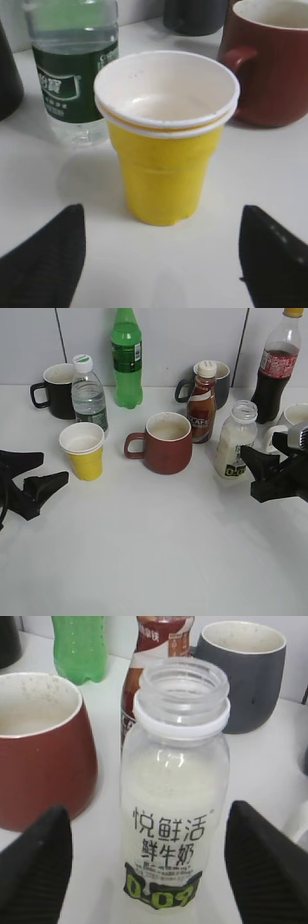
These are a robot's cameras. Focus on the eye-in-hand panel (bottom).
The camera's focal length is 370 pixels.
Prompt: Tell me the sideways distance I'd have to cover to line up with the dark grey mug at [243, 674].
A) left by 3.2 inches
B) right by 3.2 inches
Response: B) right by 3.2 inches

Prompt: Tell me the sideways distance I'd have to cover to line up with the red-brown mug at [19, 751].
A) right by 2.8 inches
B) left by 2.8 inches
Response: B) left by 2.8 inches

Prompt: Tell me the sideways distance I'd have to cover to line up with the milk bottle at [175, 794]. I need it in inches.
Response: Right by 0.4 inches

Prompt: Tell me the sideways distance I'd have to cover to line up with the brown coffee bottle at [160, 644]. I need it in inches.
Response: Right by 0.3 inches

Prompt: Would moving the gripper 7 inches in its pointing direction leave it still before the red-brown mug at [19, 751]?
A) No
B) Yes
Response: A) No

